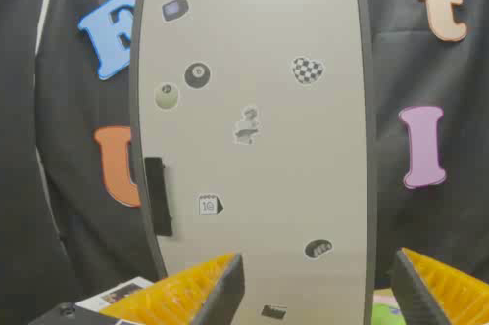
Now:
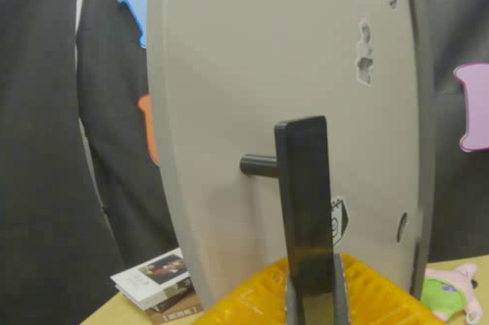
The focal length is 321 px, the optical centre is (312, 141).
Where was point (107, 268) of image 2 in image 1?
[67, 295]
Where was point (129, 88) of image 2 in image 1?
[86, 119]
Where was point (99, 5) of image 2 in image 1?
[59, 31]
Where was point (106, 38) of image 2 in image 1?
[64, 66]
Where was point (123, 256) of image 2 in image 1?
[82, 284]
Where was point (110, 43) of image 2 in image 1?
[68, 72]
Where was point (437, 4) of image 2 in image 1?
[386, 47]
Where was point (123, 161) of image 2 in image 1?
[80, 191]
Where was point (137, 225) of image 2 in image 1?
[94, 255]
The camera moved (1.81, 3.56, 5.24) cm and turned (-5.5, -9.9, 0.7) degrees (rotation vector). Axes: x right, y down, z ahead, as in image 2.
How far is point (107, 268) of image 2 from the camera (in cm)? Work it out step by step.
Match in image 1: (67, 295)
Lens distortion: too large to triangulate
Estimated depth: about 94.7 cm
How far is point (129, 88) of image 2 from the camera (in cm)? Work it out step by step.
Match in image 1: (86, 119)
Lens distortion: too large to triangulate
Estimated depth: about 96.4 cm
